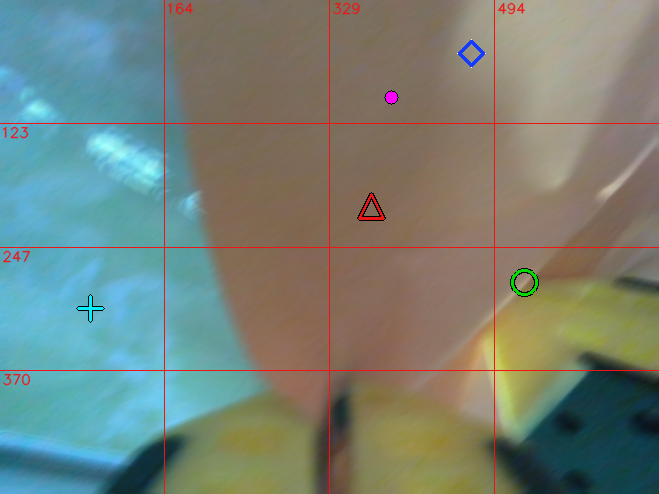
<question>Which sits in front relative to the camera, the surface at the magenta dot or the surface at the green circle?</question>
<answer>The surface at the magenta dot</answer>
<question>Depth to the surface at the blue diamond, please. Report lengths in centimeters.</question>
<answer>9.3cm</answer>
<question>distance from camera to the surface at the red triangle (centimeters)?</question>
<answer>11.0cm</answer>
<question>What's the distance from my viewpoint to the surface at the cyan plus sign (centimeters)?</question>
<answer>11.4cm</answer>
